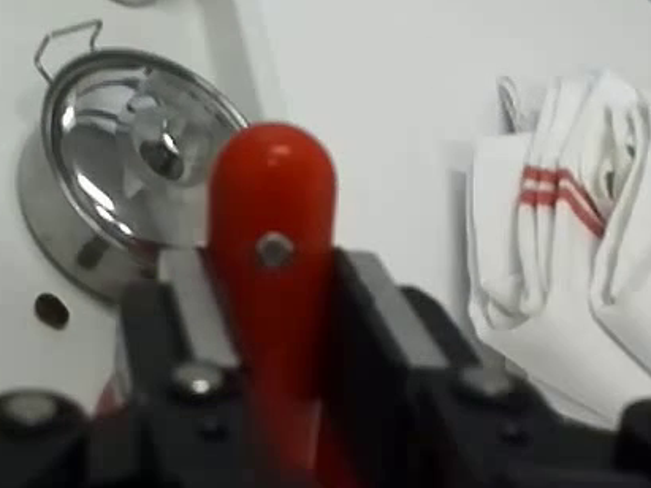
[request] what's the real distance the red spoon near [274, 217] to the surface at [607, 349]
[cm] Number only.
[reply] 36.1
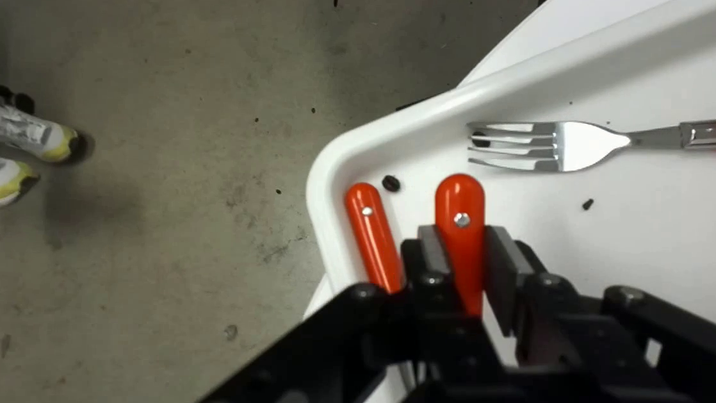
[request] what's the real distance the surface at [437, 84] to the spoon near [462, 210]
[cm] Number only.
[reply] 82.2
